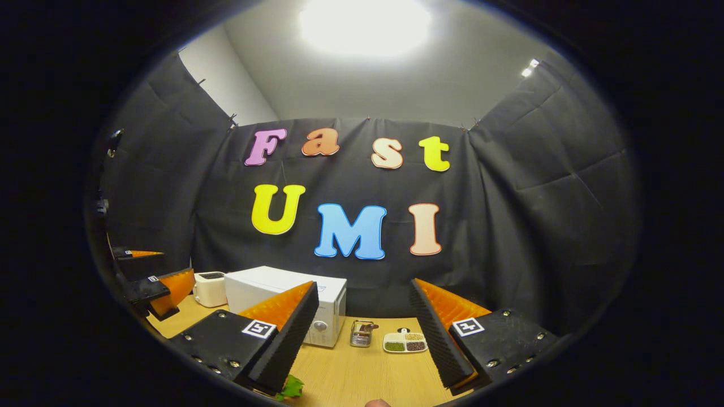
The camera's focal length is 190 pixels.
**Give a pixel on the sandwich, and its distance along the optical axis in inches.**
There isn't a sandwich in this view.

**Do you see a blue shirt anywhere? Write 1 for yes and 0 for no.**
0

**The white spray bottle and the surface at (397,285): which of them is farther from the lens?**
I don't see a white spray bottle.

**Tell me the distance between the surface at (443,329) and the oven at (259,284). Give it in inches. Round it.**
25 inches

